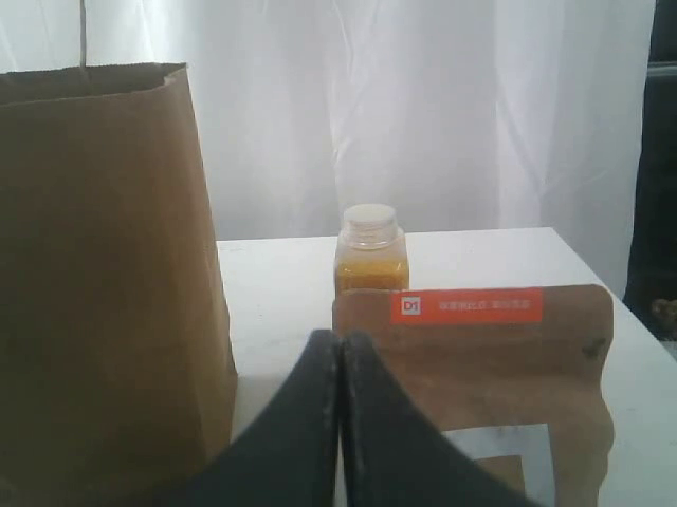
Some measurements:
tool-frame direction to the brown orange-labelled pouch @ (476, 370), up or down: Down.
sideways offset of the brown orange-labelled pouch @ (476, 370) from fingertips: Right 6 cm.
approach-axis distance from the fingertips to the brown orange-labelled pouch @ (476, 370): 9 cm.
